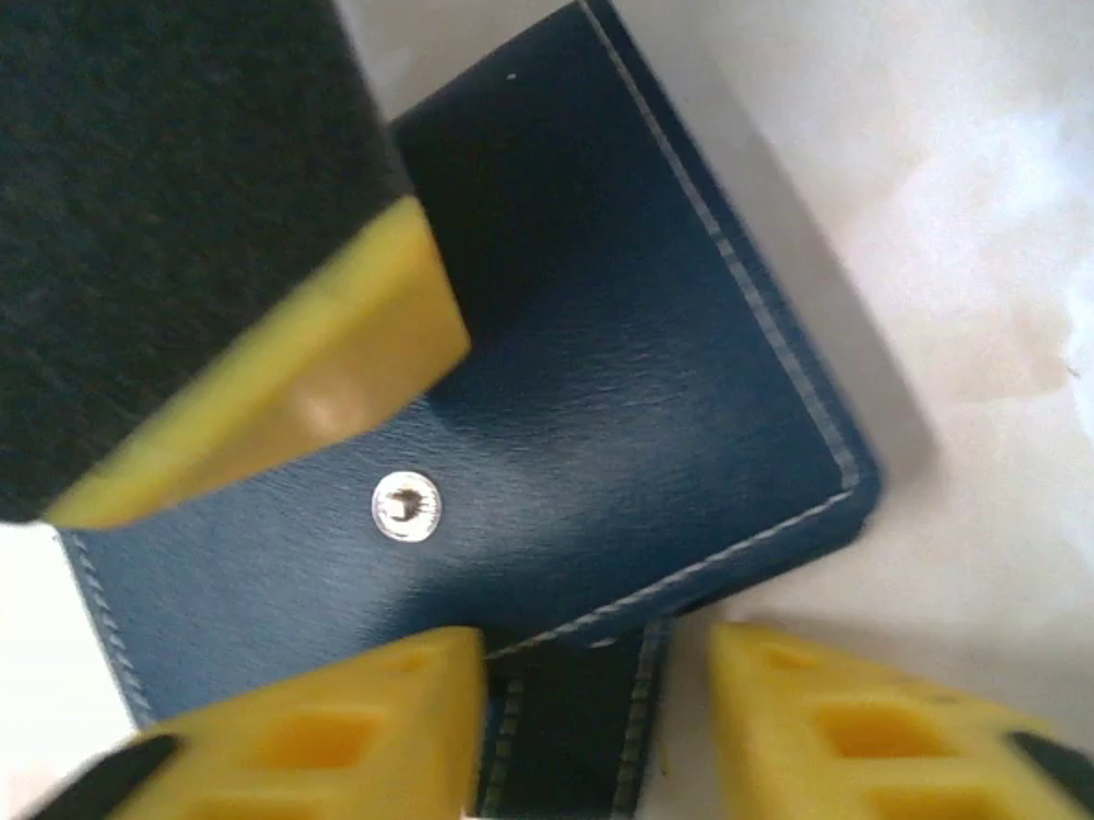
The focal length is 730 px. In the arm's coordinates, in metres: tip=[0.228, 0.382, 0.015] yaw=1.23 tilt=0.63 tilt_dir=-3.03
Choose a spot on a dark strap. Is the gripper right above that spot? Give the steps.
Dark strap: at (576, 730)
Where the gripper would land: (597, 658)
Offset right in the picture ≈ -0.001 m
Offset up in the picture ≈ -0.008 m
Picture right, in the arm's axes = (cos(yaw), sin(yaw)) = (cos(1.23), sin(1.23)) = (0.334, 0.942)
Picture up, in the arm's axes = (-sin(yaw), cos(yaw)) = (-0.942, 0.334)
Move = offset right · picture right + offset up · picture up = -0.001 · (0.334, 0.942) + (-0.008) · (-0.942, 0.334) = (0.007, -0.004) m
Target = tip + move = (0.228, 0.382) + (0.007, -0.004) = (0.235, 0.378) m
Length of the move = √(0.007² + (-0.004)²) = 0.008 m
Lined up (within 0.02 m)? 0.008 < 0.02, so yes
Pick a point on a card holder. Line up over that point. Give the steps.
Card holder: at (611, 397)
Where the gripper would land: (597, 658)
Offset right in the picture ≈ 0.005 m
Offset up in the picture ≈ 0.034 m
Picture right, in the arm's axes = (cos(yaw), sin(yaw)) = (cos(1.23), sin(1.23)) = (0.334, 0.942)
Picture up, in the arm's axes = (-sin(yaw), cos(yaw)) = (-0.942, 0.334)
Move = offset right · picture right + offset up · picture up = 0.005 · (0.334, 0.942) + 0.034 · (-0.942, 0.334) = (-0.030, 0.016) m
Target = tip + move = (0.228, 0.382) + (-0.030, 0.016) = (0.198, 0.398) m
Length of the move = √((-0.030)² + 0.016²) = 0.034 m
Lined up already (within 0.02 m)? 0.034 ≥ 0.02, so no
